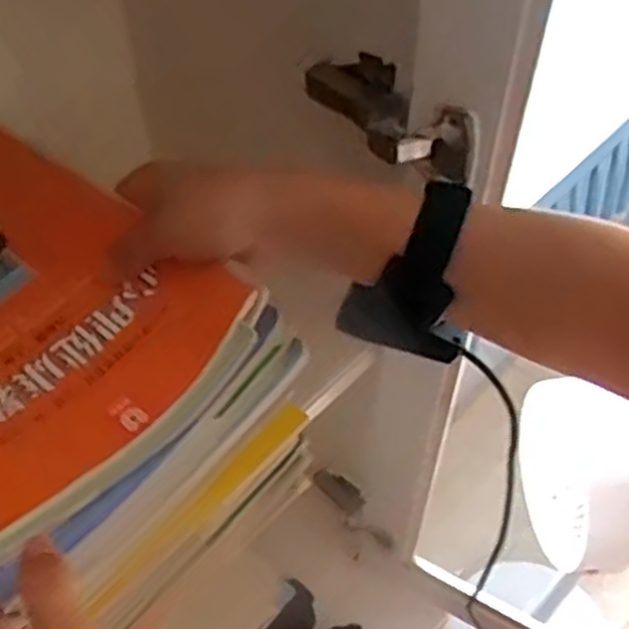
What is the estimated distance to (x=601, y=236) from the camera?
0.355m

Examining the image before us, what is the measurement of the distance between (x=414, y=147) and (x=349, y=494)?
465 millimetres

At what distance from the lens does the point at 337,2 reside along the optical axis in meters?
0.440

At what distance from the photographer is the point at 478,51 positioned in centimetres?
38.5

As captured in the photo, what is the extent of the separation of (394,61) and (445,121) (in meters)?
0.054

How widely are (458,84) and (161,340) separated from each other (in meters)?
0.195

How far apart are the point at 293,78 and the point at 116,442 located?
0.253m

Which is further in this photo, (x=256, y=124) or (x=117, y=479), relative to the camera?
(x=256, y=124)

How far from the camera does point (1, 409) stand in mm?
371

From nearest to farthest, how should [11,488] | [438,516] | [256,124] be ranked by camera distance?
[11,488] → [256,124] → [438,516]

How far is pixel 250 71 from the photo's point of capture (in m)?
0.496

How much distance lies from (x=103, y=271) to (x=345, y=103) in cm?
16.9

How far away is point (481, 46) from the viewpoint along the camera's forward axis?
1.255ft

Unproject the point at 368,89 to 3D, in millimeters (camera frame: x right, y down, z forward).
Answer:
(29, -123, 454)

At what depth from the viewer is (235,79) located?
50.4cm

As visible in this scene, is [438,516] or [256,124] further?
[438,516]

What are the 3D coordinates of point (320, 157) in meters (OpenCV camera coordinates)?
(0.002, -0.099, 0.519)

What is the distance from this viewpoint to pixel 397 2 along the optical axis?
417 millimetres

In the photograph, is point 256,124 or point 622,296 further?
point 256,124

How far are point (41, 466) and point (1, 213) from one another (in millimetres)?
185

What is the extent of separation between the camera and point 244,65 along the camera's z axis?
0.496 metres

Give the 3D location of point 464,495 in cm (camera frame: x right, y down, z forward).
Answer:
(23.0, 28.5, 114.6)

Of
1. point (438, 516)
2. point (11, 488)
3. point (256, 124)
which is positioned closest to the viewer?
point (11, 488)
